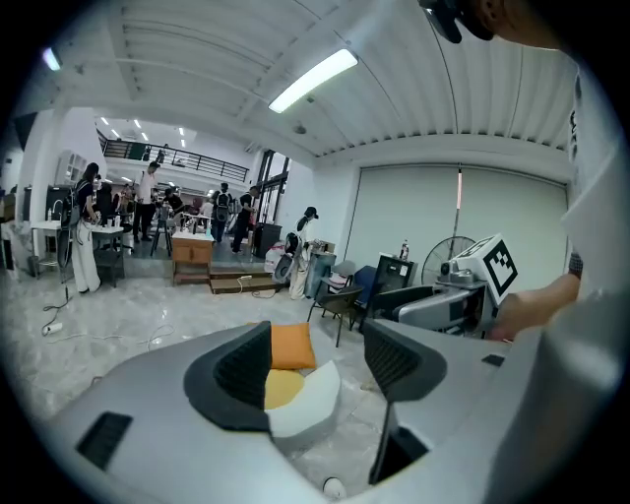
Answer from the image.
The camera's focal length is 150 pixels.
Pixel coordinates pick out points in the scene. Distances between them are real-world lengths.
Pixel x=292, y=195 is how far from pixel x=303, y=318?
323 centimeters
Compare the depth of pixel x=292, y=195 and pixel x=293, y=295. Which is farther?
pixel x=292, y=195
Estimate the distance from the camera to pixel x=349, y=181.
260 centimeters
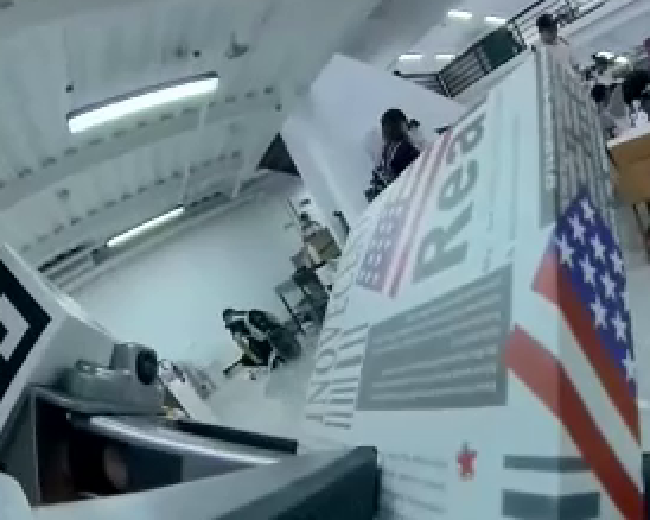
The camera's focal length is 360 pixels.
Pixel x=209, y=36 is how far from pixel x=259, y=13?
43 centimeters
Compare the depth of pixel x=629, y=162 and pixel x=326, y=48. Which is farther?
pixel x=326, y=48
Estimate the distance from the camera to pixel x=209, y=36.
286 centimeters
